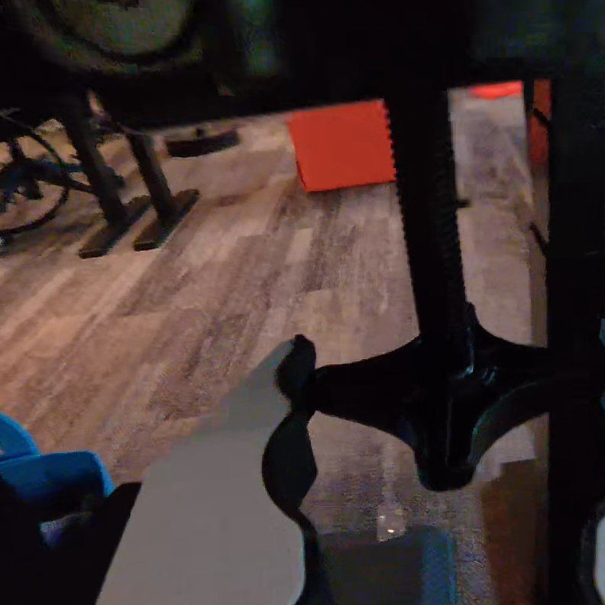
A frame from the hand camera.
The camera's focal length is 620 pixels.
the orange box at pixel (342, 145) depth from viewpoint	237.3 cm
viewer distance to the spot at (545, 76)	6.1 cm
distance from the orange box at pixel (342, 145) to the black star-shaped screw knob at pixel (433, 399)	233.3 cm
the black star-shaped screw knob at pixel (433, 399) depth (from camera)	11.5 cm
